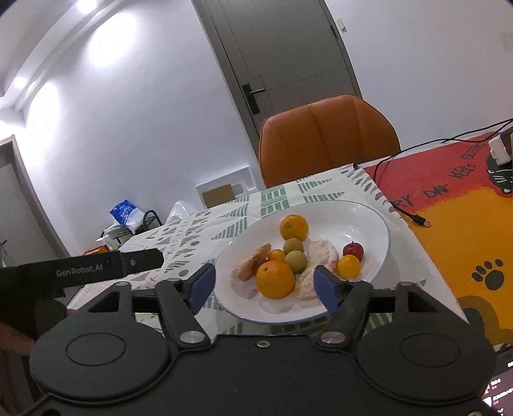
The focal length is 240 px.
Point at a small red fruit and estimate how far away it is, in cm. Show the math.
Location: (353, 250)
Edges: (343, 247), (364, 254)
Apparent size = sqrt((364 - 343)^2 + (254 - 247)^2) = 22 px
True size: about 2.3 cm
Depth = focal length * true size / apparent size = 240 * 2.3 / 22 = 25.1 cm
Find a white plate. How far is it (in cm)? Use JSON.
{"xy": [369, 218], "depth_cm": 25.8}
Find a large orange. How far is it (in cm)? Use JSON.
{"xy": [276, 279], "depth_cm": 23.1}
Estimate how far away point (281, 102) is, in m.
1.537
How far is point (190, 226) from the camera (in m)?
0.531
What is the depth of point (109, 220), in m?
1.996
